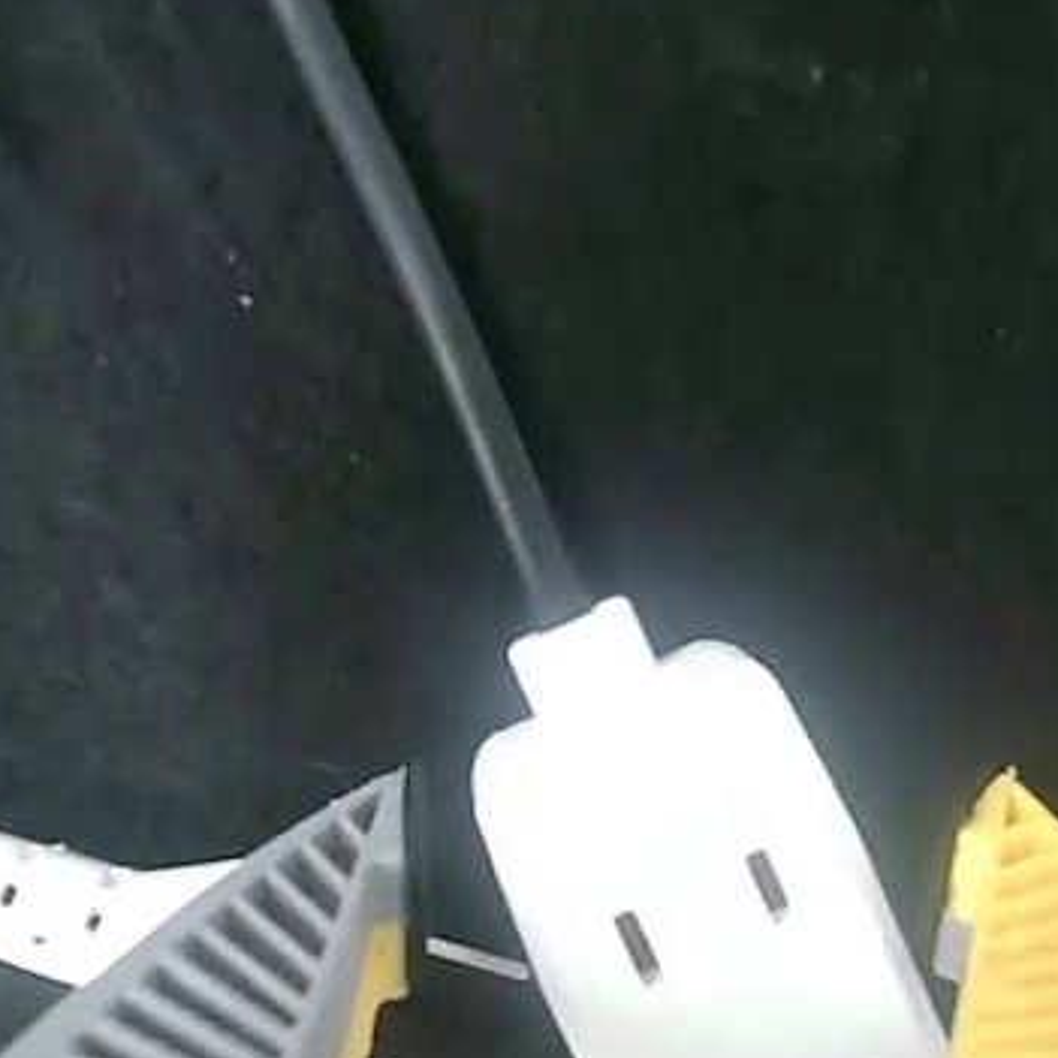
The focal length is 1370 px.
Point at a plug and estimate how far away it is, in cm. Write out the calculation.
Pixel: (733, 990)
Edge pixels: (547, 995), (864, 848)
Span in the image = √((864 − 547)² + (995 − 848)²) = 349 px
Actual span ≈ 2.8 cm
Distance = focal length × actual span / span in the image = 1370 × 2.8 / 349 = 11.0 cm
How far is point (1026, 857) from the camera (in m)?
0.112
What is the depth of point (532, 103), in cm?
12.5
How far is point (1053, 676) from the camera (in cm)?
13.5
